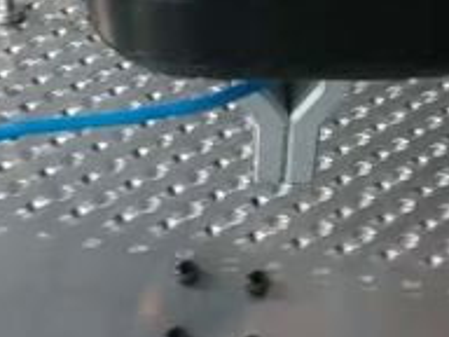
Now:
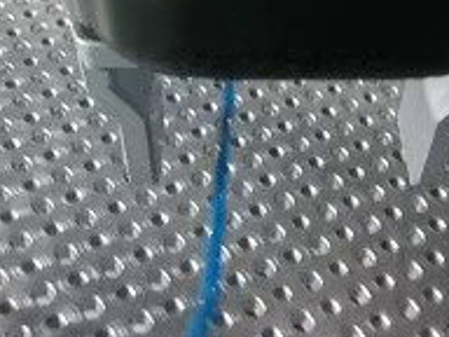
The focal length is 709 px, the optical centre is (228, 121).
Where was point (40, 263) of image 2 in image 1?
hidden
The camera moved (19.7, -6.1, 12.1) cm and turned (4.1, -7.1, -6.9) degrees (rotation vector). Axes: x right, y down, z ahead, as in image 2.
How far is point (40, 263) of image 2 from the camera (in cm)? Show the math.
Match in image 1: hidden, so can't triangulate
Depth by eye: about 28.9 cm
